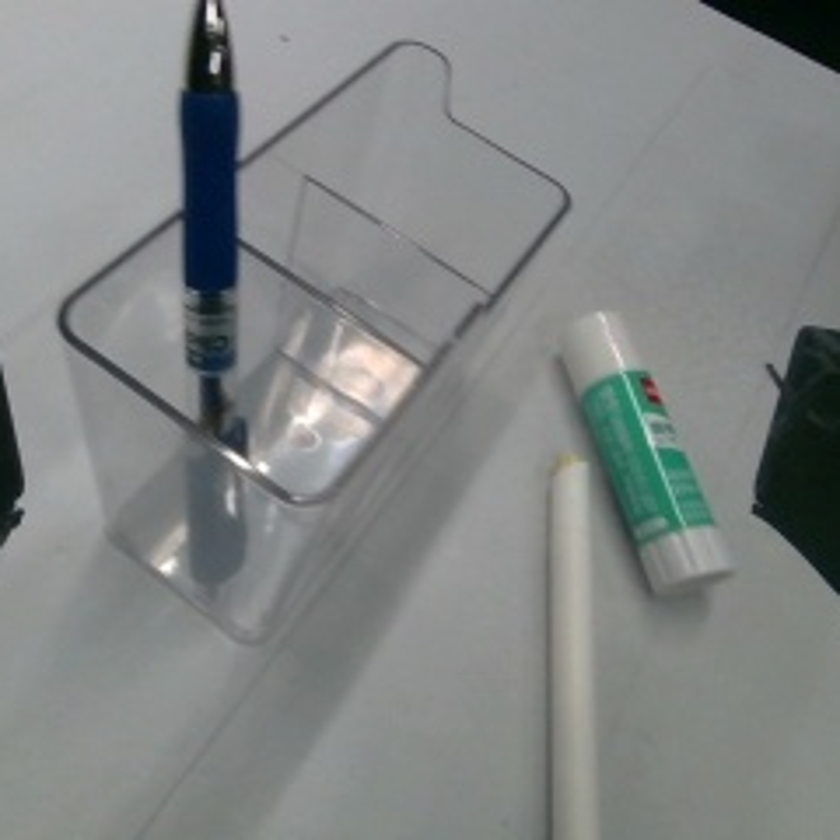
How far should the jaws open to grab the green label at pixel (659,491), in cm? No need to be exact.
roughly 2 cm
How long is the green label at pixel (659,491) please, in cm? No need to be exact.
roughly 5 cm
In this picture, how far from the camera is the white pen at pixel (568,572), in cm? No need to be exact.
roughly 23 cm
